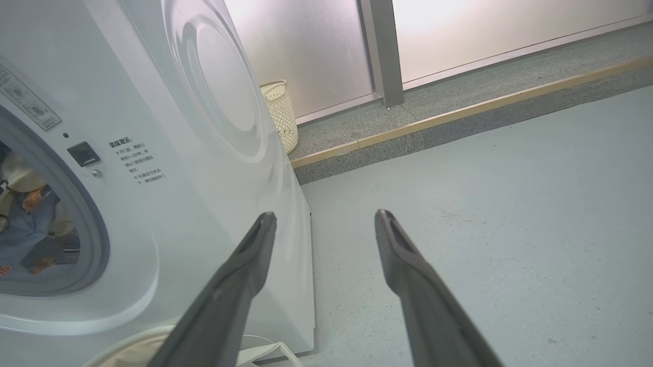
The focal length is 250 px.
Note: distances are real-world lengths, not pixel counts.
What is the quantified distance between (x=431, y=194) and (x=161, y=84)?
2.402 ft

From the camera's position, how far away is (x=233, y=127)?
0.390 m

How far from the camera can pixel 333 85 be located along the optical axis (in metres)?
1.216

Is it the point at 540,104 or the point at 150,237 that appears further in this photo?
the point at 540,104

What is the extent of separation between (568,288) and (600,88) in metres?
0.900

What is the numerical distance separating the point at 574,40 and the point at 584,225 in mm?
1069

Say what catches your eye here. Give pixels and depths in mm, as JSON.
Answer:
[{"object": "cream wicker bin", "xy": [280, 114], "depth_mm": 930}, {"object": "white washing machine", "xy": [204, 204], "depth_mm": 271}]

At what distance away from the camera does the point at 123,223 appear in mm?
298

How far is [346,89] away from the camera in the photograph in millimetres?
1233

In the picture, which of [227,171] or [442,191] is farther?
[442,191]

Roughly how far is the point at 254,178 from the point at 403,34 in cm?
104.6

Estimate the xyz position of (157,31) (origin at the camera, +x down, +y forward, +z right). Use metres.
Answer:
(-0.155, 0.249, -0.170)

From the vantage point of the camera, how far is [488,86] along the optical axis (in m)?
0.996

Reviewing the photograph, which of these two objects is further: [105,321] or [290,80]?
[290,80]

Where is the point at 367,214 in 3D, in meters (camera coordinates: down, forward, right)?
(0.097, 0.782, 0.130)

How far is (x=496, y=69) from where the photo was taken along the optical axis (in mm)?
1112

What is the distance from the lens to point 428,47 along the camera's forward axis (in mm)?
1132

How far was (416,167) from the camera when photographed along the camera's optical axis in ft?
2.974
